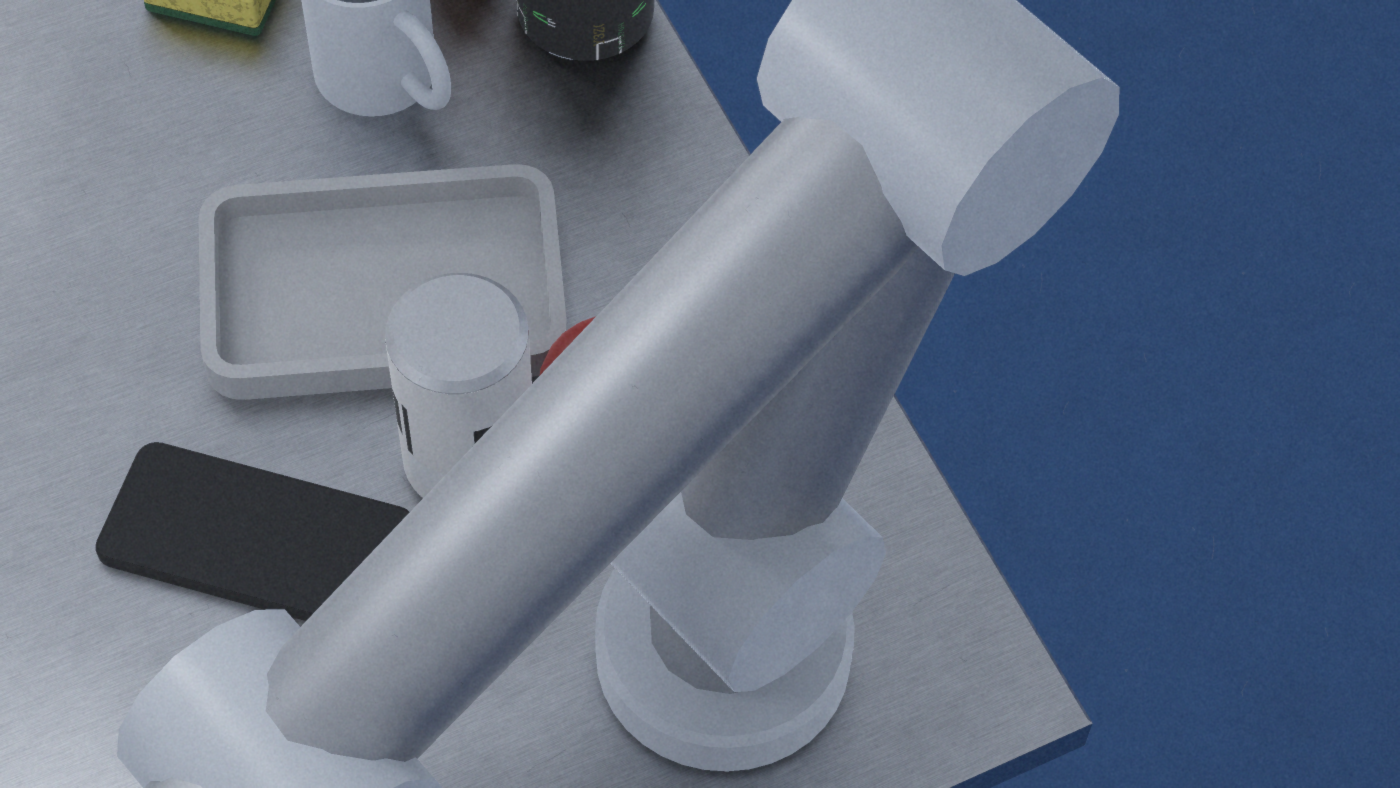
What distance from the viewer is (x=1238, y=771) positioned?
7.427 ft

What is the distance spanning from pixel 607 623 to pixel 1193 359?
1.333 meters

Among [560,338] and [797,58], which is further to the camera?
[560,338]

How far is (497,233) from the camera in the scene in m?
1.401

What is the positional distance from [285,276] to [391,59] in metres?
0.128

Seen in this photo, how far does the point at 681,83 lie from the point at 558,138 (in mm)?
76

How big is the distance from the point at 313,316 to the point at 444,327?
16.4 centimetres

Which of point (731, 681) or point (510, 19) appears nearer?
point (731, 681)

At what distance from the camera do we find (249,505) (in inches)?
51.48

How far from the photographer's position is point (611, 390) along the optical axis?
101.4 centimetres

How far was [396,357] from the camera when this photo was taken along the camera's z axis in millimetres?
1222

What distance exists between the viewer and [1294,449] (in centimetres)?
242.9

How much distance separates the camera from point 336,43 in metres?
1.393

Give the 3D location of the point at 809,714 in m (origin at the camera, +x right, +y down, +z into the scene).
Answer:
(0.050, 0.148, 1.230)

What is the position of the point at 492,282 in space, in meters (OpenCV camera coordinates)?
(-0.097, -0.052, 1.244)

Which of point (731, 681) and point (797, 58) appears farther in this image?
point (731, 681)

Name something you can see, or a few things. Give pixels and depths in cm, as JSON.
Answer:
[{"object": "can", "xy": [453, 368], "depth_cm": 121.8}, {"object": "mug", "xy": [376, 55], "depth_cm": 139.8}]

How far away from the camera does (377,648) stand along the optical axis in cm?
104.7
